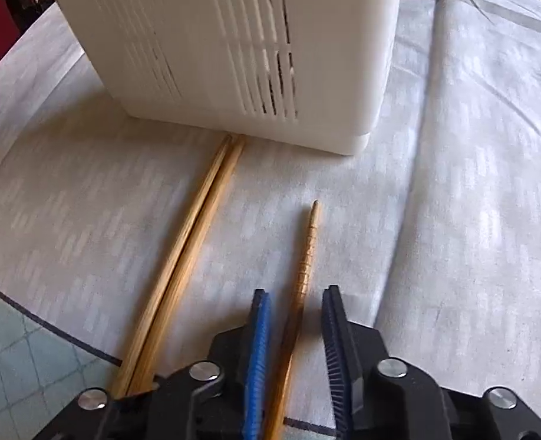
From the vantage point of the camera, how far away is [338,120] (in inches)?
5.29

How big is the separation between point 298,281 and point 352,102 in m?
0.068

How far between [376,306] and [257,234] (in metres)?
0.054

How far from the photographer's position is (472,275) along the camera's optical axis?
0.124m

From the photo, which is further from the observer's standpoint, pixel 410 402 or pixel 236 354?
pixel 236 354

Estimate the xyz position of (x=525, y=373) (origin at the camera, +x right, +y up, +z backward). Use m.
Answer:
(0.095, -0.059, -0.103)

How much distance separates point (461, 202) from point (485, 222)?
1.4 centimetres

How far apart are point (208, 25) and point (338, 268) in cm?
9.9

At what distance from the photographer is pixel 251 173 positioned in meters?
0.158

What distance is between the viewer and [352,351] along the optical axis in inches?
3.32

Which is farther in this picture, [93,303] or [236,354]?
[93,303]

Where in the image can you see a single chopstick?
(303, 274)

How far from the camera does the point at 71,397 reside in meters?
0.122

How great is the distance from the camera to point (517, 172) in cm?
14.1

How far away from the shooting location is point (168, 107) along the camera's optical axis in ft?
0.537

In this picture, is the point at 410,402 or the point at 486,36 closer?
the point at 410,402

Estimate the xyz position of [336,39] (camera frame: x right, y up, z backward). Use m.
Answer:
(0.019, 0.054, -0.099)

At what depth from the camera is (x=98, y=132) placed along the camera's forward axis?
186 millimetres
